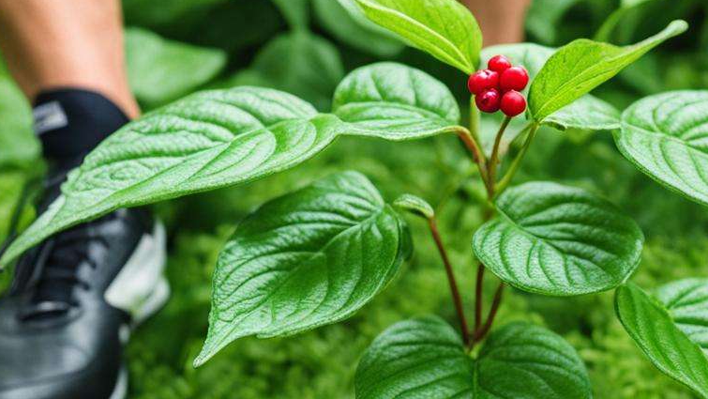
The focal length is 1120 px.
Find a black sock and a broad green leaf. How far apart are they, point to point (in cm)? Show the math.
Black sock: at (73, 123), depth ≈ 72.0 cm
Broad green leaf: at (186, 155), depth ≈ 51.8 cm
Gap in the image plane ≈ 11.8 cm
Depth gap = 72.0 − 51.8 = 20.2 cm
Straight-line distance = √(gap in the image plane² + depth gap²) = √(11.8² + 20.2²) = 23.4 cm
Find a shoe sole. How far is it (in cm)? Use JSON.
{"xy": [119, 395], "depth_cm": 72.2}
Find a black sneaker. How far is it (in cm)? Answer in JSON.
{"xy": [61, 334], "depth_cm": 69.3}
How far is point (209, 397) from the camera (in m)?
0.725
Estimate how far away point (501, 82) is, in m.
0.523
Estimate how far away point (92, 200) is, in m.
0.501
